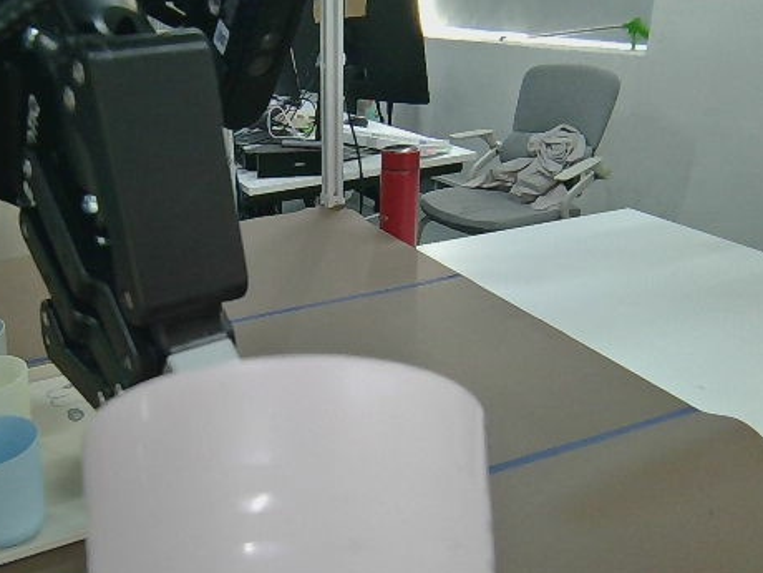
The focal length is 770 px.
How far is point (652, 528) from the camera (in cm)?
59.5
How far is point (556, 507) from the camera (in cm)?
62.2
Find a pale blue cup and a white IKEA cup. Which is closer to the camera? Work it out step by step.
Pale blue cup: at (0, 500), depth: about 57.5 cm
White IKEA cup: at (292, 542), depth: about 12.9 cm
Compare the depths: 12.9 < 57.5
Closer to the camera: white IKEA cup
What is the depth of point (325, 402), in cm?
13.4
